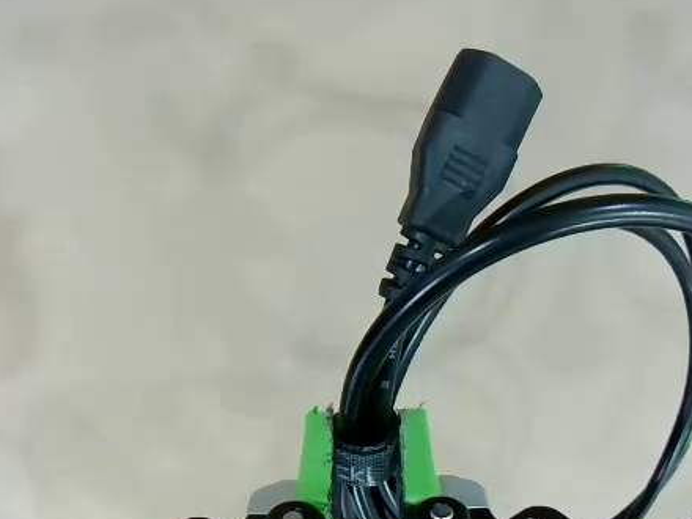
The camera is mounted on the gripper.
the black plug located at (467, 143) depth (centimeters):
12.1
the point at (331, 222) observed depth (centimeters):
30.3
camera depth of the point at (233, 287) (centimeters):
31.4
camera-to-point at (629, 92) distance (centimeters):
27.6
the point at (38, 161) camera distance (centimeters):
29.7
